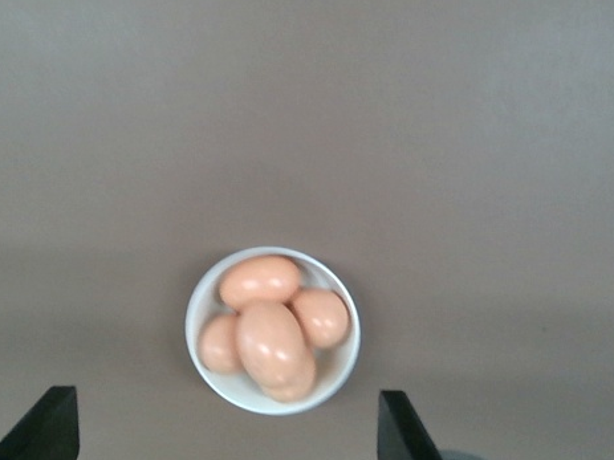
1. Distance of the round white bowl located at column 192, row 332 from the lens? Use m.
Around 0.360 m
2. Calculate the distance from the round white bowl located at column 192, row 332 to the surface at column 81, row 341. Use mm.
Around 113 mm
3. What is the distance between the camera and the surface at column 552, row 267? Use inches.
Around 15.8 in
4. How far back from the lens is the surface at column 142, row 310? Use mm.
Around 401 mm
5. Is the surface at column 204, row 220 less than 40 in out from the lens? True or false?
True
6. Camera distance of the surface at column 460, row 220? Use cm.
Around 39.4 cm
